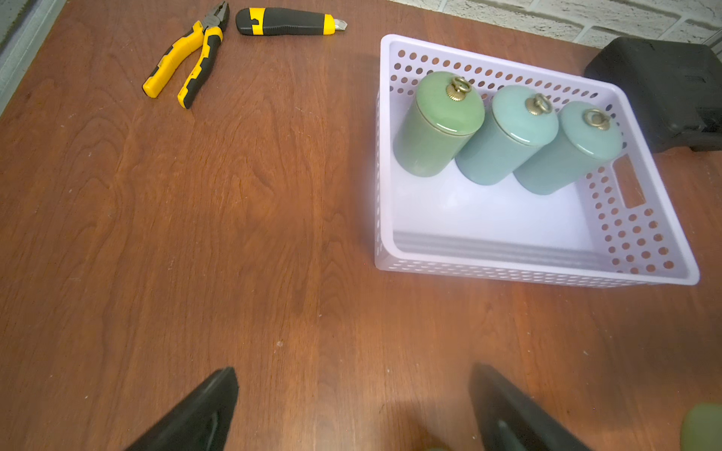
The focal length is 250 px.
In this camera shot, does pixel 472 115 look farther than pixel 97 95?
No

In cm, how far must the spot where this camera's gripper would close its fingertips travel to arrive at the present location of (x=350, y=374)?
17.3

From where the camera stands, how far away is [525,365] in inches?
11.12

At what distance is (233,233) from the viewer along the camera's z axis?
0.271 meters

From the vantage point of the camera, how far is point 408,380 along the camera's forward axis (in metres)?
0.256

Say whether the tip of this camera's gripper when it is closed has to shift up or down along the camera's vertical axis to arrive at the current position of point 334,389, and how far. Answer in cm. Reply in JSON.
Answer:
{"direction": "down", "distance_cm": 9.1}

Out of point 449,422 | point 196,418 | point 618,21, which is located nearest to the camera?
point 196,418

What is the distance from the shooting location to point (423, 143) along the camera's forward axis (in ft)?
0.950

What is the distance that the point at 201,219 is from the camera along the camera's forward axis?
270 millimetres

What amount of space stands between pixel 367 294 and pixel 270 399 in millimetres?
129

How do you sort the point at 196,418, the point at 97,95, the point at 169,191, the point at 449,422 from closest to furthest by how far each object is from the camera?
1. the point at 196,418
2. the point at 449,422
3. the point at 169,191
4. the point at 97,95

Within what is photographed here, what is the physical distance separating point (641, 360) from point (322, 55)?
566 millimetres

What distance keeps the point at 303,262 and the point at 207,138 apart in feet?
0.600

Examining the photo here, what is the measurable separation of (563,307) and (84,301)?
0.513 meters

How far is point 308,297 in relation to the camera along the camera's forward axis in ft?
0.866

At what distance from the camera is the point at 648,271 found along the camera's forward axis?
0.291 metres

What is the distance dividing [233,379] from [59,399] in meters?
0.238

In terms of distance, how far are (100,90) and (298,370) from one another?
37.6 cm

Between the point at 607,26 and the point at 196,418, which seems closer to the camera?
the point at 196,418

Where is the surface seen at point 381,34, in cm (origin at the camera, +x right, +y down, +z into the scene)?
(4.3, -30.6, 42.0)

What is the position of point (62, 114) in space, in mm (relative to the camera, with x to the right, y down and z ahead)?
(-326, -123, 281)

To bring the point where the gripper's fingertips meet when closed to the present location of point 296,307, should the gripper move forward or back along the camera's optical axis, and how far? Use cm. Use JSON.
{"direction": "forward", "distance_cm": 16.4}

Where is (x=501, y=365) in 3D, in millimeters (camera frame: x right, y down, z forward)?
(160, 138, 278)

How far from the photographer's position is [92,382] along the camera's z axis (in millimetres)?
211

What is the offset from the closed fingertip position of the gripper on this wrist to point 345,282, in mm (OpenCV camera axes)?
(-12, 2, 181)

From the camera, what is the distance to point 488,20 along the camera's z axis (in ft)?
1.680
